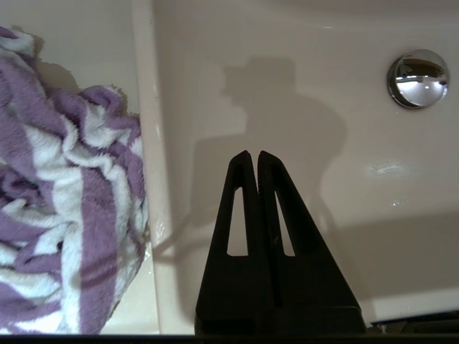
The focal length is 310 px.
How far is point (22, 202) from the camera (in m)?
0.23
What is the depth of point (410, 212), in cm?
33.1
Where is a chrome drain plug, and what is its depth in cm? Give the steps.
Location: (417, 79)
Endpoints: (386, 85), (449, 73)
Span in pixels = sqrt((449 - 386)**2 + (85 - 73)**2) = 64 px
Physical span ~ 6.8 cm
Depth = focal length * physical span / span in pixels = 310 * 6.8 / 64 = 32.9 cm
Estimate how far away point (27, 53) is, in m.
0.26
